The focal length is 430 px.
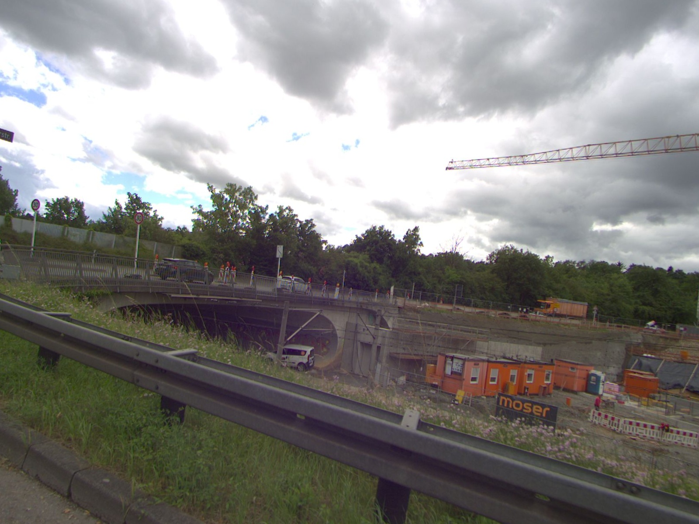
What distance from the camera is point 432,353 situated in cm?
3958

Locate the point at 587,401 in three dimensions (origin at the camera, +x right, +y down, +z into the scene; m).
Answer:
(22.35, 12.67, 41.58)

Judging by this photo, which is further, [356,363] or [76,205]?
[76,205]

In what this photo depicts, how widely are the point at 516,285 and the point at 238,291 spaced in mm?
60402

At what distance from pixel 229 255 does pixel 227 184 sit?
27.6ft

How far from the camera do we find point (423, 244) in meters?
75.2

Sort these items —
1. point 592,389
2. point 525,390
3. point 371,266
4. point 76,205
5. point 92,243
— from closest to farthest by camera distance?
point 92,243 → point 525,390 → point 592,389 → point 371,266 → point 76,205

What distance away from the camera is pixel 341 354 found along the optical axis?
38389 millimetres

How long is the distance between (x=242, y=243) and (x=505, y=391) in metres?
31.7

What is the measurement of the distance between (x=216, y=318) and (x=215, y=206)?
12.7m

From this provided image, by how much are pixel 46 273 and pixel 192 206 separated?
3436 cm

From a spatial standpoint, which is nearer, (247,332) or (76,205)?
(247,332)

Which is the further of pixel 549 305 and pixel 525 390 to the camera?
pixel 549 305

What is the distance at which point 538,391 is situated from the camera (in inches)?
1579

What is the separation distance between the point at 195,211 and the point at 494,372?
3389 cm

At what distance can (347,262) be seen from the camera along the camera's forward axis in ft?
193

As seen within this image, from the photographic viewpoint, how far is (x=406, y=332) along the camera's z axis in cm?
3558

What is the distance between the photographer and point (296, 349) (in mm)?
34779

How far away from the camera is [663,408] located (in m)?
43.8

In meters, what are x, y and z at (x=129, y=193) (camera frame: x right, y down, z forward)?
(-34.60, -10.37, 66.30)

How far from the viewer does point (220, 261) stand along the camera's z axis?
149 feet

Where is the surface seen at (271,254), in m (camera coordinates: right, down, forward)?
(-9.34, -0.89, 50.72)

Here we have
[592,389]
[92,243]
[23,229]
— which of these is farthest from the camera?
[592,389]
